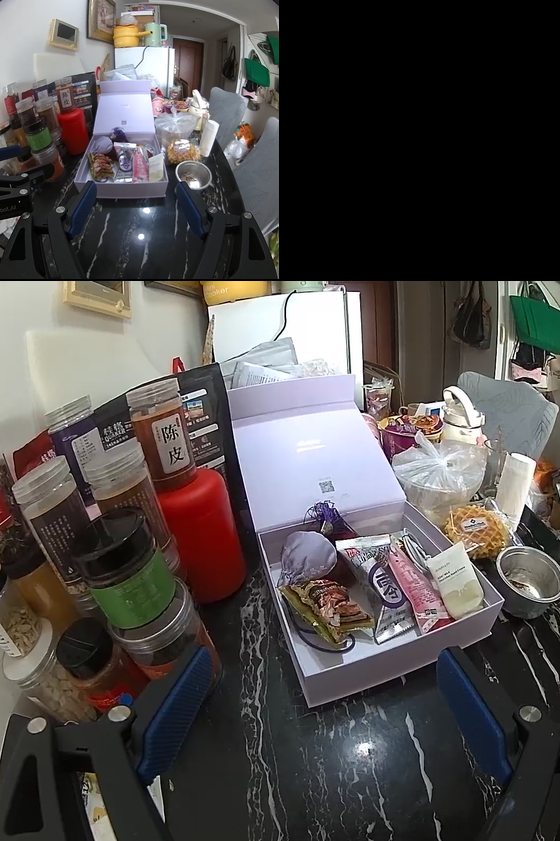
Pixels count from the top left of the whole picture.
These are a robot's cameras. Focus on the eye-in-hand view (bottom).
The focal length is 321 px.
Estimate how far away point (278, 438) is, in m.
0.48
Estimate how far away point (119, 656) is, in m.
0.24
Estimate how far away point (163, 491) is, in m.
0.32
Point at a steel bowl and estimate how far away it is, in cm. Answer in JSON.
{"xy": [530, 579], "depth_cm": 37.5}
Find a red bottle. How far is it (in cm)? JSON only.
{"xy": [201, 532], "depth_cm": 33.6}
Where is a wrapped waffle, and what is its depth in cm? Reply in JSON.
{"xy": [477, 529], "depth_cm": 41.1}
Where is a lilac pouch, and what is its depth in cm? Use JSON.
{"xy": [308, 559], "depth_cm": 35.3}
